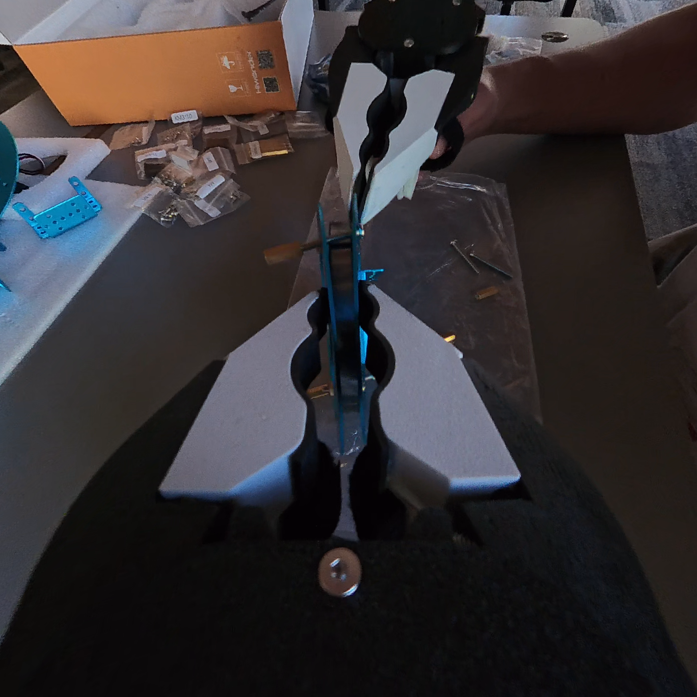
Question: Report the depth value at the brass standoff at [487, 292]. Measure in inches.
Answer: 10.4

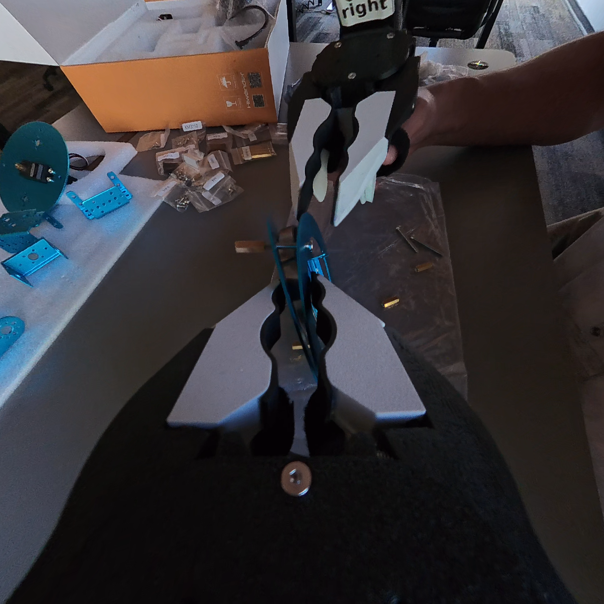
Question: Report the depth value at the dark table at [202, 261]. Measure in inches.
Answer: 10.7

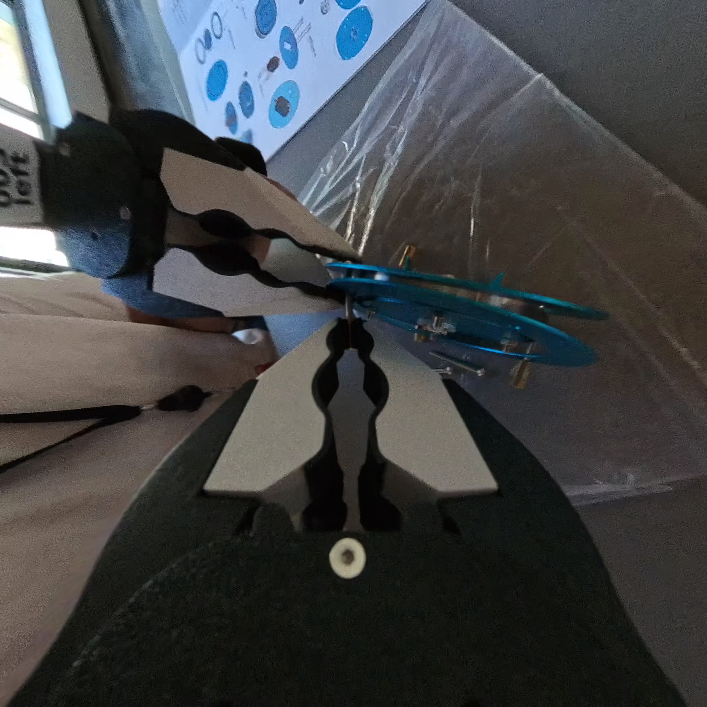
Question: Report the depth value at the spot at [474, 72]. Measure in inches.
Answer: 7.4

